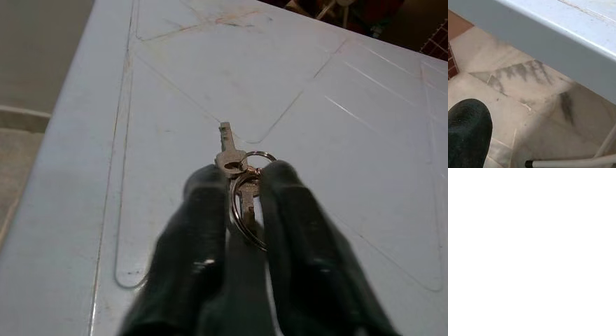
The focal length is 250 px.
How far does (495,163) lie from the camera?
0.866m

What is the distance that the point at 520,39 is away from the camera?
0.214m

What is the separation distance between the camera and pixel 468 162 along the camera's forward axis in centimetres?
7.5

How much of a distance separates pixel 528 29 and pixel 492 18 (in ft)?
0.130

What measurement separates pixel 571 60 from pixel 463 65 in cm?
101.4

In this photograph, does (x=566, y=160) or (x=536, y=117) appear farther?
(x=536, y=117)

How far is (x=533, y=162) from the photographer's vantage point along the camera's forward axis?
2.727 feet

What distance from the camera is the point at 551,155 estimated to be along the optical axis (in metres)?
0.870

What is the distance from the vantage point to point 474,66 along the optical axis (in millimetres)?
1138

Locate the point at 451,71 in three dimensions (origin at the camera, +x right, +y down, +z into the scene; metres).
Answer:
(-0.332, -0.047, 1.080)

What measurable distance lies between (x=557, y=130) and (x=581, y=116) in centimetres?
11.2

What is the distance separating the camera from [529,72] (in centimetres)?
111.3

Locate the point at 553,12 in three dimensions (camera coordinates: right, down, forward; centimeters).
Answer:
(1.7, -5.4, 19.7)

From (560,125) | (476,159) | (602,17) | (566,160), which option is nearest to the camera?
(476,159)

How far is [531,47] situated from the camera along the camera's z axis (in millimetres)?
211

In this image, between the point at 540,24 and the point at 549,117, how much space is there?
0.793 m

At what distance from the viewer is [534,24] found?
0.197 metres

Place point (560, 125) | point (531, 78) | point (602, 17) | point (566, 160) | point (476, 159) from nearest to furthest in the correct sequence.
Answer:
1. point (476, 159)
2. point (602, 17)
3. point (566, 160)
4. point (560, 125)
5. point (531, 78)

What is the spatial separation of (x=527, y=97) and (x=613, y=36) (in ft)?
2.816

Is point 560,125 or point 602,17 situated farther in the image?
point 560,125

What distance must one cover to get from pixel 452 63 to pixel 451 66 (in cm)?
1.4

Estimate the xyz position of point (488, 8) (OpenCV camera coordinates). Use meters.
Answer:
(-0.035, -0.062, 0.219)

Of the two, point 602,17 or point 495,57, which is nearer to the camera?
point 602,17
